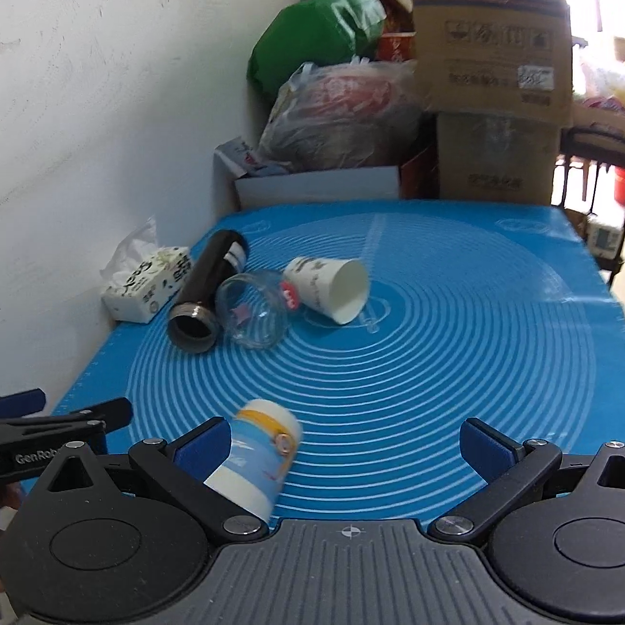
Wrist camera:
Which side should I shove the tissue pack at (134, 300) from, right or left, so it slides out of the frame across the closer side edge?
right
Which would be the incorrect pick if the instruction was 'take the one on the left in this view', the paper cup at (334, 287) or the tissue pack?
the paper cup
